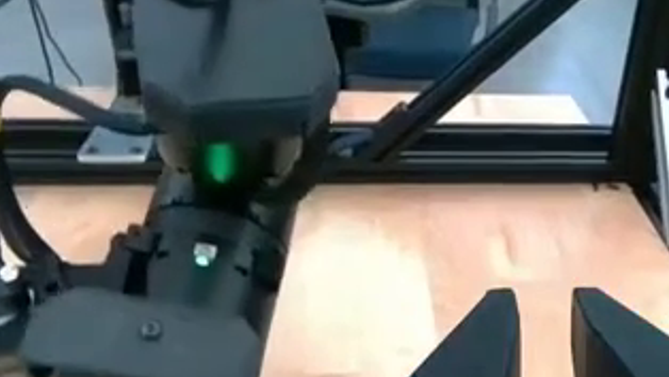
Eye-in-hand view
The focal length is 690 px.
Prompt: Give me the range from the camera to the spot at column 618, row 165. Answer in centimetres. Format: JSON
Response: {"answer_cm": 55.3}

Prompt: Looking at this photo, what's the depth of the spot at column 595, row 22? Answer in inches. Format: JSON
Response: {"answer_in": 133.7}

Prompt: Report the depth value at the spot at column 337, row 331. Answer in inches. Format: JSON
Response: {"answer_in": 16.8}

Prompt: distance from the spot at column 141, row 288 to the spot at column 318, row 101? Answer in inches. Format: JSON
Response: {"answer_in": 3.7}

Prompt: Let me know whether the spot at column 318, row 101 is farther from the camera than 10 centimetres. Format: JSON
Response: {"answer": true}

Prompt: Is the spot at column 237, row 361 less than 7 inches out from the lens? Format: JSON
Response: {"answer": false}

